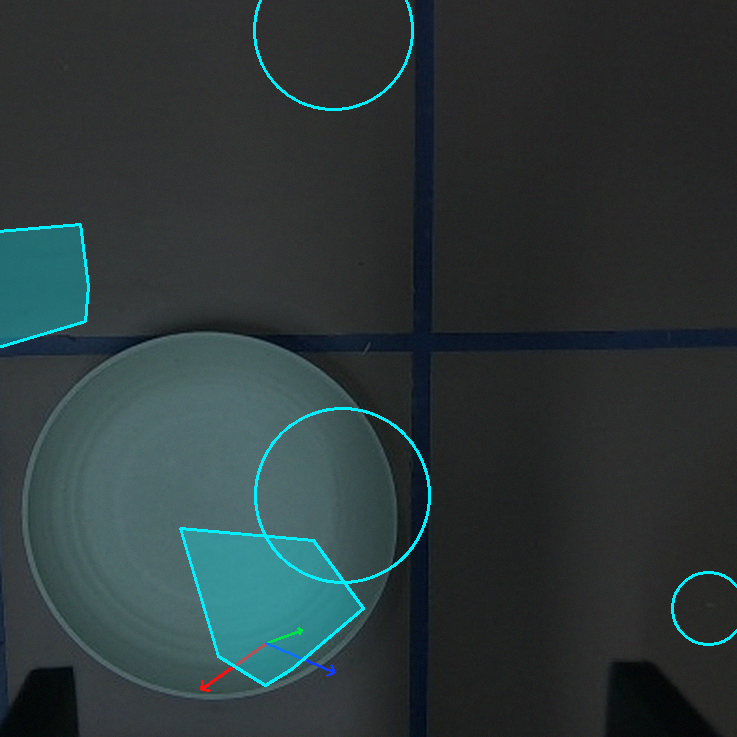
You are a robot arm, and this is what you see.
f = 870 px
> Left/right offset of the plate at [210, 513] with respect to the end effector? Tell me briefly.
Should be 0.045 meters to the left.
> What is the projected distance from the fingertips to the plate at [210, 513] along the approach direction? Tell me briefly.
Approx. 0.319 meters.
